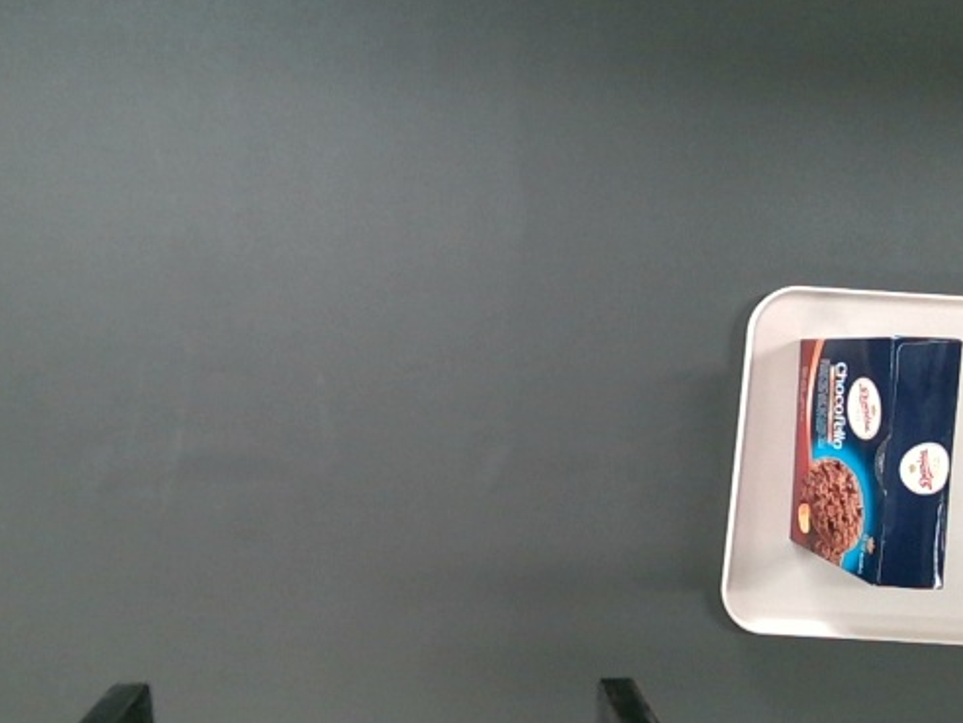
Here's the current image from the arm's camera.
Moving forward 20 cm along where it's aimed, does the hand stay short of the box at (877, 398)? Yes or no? yes
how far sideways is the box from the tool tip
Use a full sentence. Laterally, the box lies away from the gripper tips by 29.3 cm to the right.
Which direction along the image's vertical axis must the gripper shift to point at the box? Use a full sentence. In the wrist camera frame, the gripper points at the box by going up.
